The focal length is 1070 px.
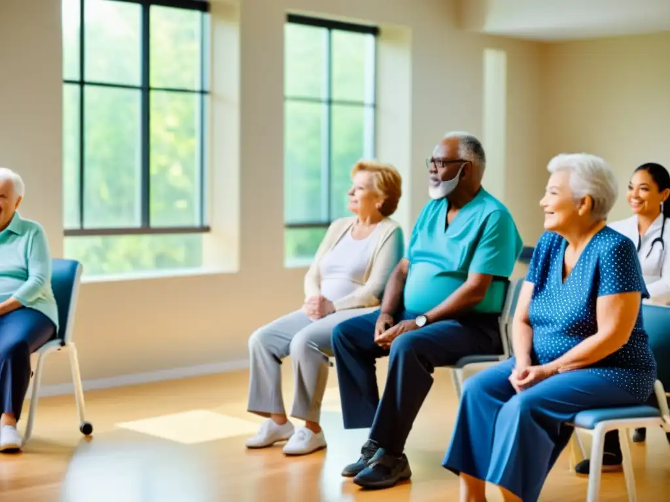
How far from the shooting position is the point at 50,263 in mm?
4773

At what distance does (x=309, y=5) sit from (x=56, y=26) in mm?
1931

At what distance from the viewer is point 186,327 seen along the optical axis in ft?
21.4

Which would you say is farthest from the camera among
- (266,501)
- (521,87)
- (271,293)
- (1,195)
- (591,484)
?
(521,87)

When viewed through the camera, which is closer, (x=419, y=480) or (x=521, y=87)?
(x=419, y=480)

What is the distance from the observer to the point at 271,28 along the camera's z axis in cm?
682

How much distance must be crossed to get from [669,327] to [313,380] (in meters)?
1.52

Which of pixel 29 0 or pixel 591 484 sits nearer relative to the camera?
pixel 591 484

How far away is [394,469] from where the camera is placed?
160 inches

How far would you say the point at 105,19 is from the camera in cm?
625

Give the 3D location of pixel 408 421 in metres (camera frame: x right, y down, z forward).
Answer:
(0.28, 0.64, 4.02)

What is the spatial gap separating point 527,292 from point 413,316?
0.87 m

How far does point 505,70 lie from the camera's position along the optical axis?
8.56 m

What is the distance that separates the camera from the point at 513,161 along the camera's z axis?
28.7 feet

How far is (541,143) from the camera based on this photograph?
9.02m

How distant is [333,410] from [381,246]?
3.92 feet

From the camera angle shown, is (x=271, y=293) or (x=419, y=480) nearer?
(x=419, y=480)

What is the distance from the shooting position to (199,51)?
6.81 metres

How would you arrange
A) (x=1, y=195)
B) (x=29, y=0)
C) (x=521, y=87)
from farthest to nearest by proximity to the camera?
1. (x=521, y=87)
2. (x=29, y=0)
3. (x=1, y=195)

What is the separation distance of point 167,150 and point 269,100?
73cm

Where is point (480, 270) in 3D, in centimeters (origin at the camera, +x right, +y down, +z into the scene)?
(56, 7, 413)

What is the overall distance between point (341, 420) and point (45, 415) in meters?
1.46

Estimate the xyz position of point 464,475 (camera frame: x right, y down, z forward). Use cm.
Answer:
(43, 74, 350)
